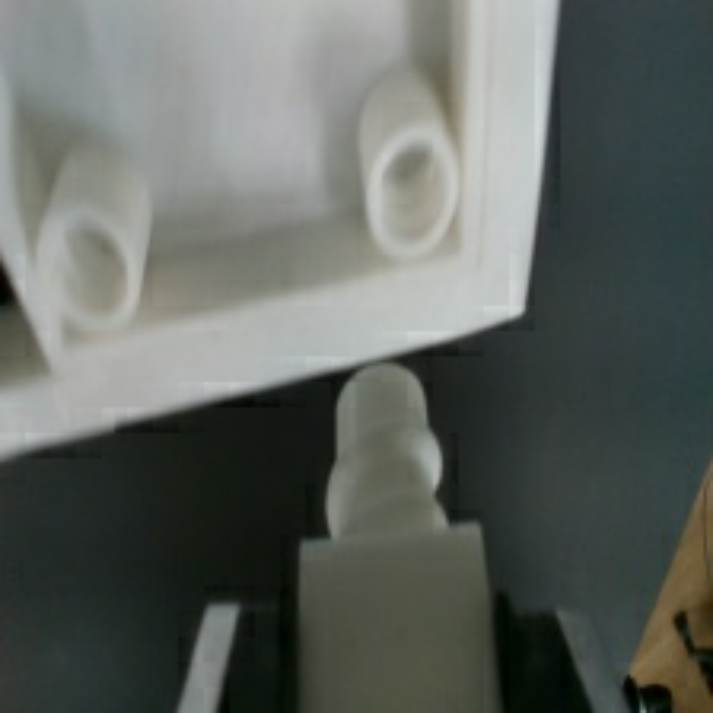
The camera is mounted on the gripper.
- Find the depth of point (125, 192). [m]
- 0.181 m.
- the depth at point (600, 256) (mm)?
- 243 mm.
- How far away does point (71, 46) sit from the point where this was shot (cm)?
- 16.8 cm.
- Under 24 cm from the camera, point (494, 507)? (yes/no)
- No.
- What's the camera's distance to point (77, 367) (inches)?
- 7.6 in.
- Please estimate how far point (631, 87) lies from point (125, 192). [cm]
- 19.9 cm.
